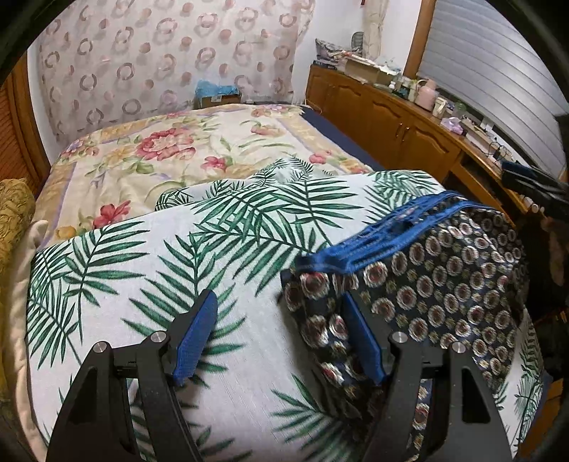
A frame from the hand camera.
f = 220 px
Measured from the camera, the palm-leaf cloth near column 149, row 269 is 135 millimeters away.
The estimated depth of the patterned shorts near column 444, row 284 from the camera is 126 millimeters.
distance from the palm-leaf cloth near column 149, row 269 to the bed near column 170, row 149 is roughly 738 millimeters
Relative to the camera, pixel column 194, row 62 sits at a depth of 1164 millimeters.
